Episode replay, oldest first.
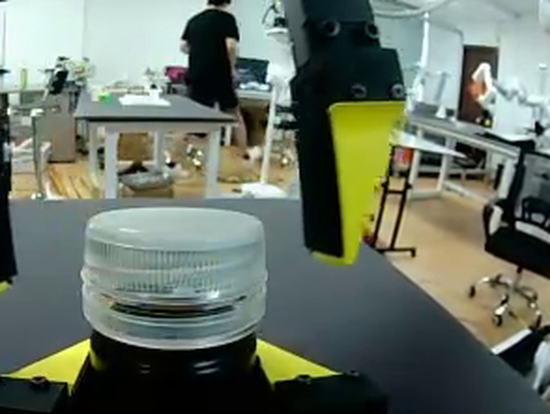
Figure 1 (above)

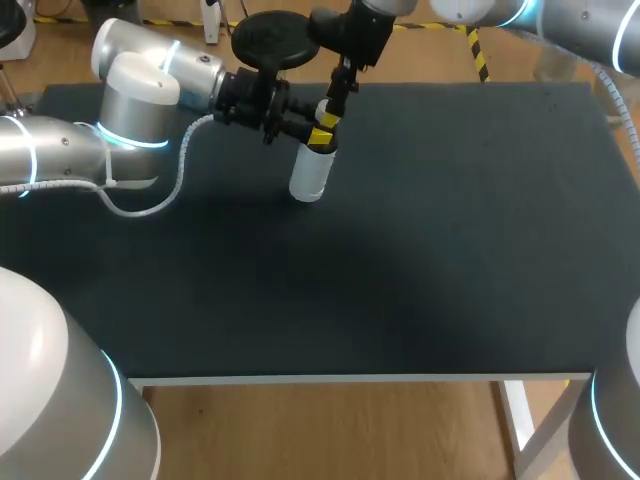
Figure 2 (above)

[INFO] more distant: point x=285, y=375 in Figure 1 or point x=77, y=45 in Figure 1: point x=77, y=45 in Figure 1
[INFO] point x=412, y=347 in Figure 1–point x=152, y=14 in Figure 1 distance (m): 4.47
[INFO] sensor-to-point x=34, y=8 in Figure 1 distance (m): 3.35
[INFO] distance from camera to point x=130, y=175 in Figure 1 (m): 2.32
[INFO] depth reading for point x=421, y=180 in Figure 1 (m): 4.50
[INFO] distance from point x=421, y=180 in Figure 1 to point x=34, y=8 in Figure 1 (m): 4.82
